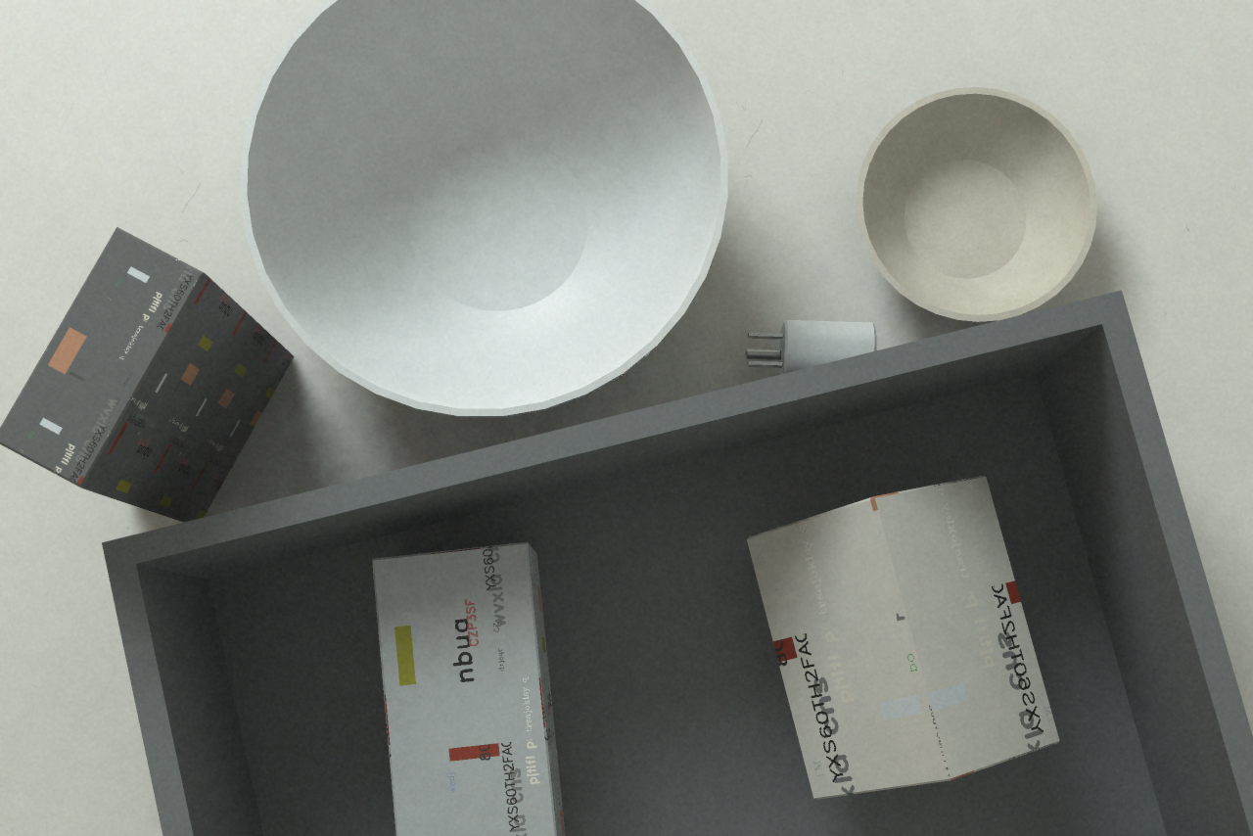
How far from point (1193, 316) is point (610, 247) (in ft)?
0.868

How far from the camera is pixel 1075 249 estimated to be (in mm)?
793

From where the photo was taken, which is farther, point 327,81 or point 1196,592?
point 327,81

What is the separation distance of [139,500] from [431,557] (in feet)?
0.379

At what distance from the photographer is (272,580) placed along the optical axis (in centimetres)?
79.8

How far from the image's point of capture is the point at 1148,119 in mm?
828

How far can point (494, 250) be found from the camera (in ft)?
2.681

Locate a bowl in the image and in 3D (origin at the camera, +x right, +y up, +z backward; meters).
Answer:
(976,204), at (0.158, 0.097, -0.819)

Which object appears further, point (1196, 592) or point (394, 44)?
point (394, 44)

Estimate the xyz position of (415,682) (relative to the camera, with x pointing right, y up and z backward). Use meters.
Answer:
(-0.084, -0.105, -0.718)

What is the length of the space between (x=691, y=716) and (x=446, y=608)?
0.132 m

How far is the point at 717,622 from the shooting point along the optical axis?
2.606 ft

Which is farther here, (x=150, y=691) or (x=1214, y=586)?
(x=1214, y=586)

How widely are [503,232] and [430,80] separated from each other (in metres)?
0.075

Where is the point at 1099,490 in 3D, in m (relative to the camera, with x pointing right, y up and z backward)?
(0.197, -0.030, -0.753)

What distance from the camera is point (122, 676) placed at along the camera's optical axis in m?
0.795

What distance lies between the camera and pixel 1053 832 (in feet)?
2.563

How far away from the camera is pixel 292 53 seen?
75.0 cm
